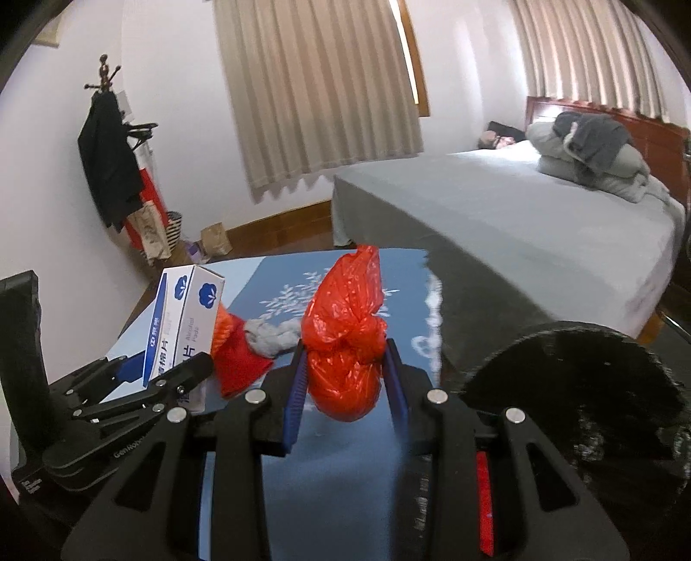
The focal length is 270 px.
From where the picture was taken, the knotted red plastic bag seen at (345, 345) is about 11.1 cm away.
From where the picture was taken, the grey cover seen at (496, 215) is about 65.1 cm away.
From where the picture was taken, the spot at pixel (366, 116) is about 185.4 cm away.
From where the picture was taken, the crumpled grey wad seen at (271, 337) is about 29.4 cm away.
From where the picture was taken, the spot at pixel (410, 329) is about 31.1 cm away.
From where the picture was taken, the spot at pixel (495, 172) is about 111.5 cm away.
